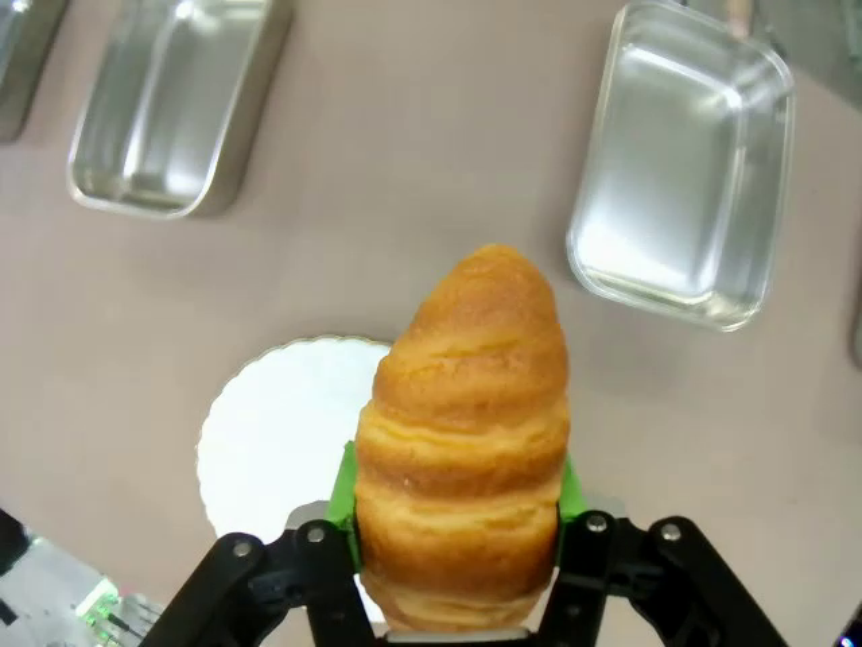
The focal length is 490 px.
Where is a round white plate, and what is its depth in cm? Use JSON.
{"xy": [279, 423], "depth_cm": 32.3}
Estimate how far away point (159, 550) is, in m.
0.357
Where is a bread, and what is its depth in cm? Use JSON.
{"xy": [462, 437], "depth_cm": 10.3}
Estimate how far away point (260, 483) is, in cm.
33.1
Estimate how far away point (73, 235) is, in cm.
31.9
